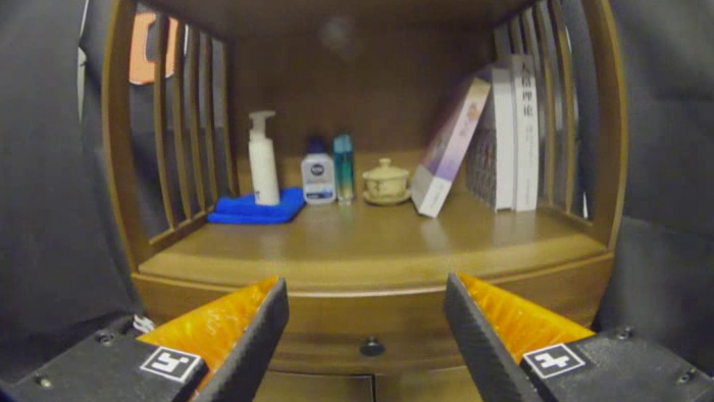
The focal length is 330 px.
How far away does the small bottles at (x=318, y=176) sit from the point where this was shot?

About 23.2 inches.

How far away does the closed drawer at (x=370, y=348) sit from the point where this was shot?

About 12.1 inches.

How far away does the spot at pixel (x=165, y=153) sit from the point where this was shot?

About 14.8 inches.

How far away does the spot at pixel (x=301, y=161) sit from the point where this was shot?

About 24.4 inches.

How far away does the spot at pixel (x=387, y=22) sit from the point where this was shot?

About 19.5 inches.

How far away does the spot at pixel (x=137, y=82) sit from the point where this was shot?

About 32.1 inches.

